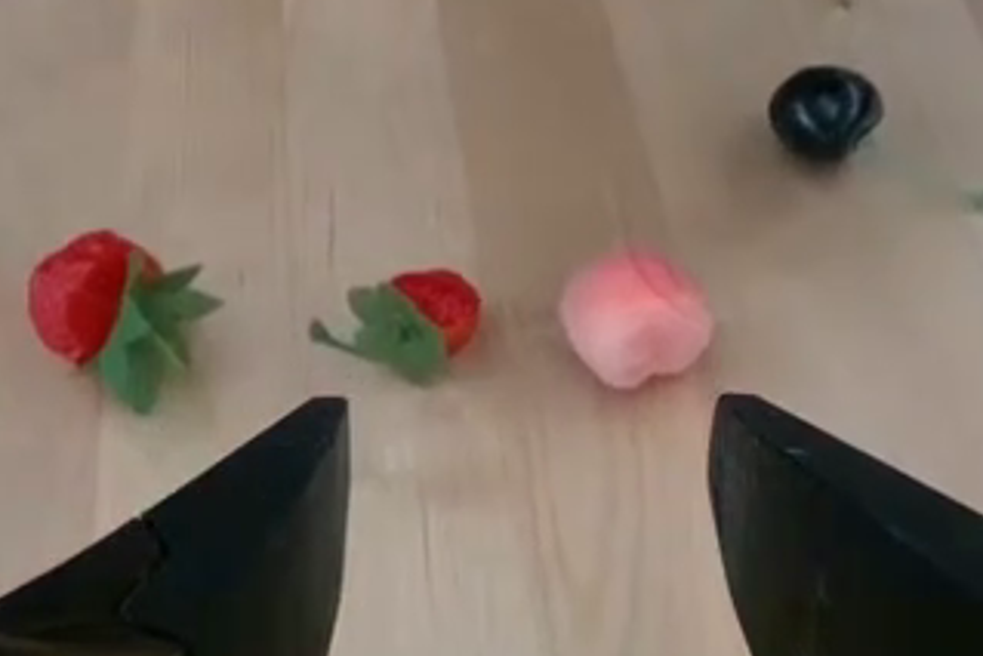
**Does a 2 inches opening suffice to grasp the pink fruit at <636, 315> across its width?**
Yep

**Estimate the true distance between the strawberry at <417, 312> and the pink fruit at <636, 315>. In inches, please. Number only.**
1.8

**Tell me how far into the scene the pink fruit at <636, 315> sits, measured from the camera. In inches, please. Number only.**
8.0

**How far does the camera sit from the strawberry at <417, 312>? In inches, please. Number only.**
8.5

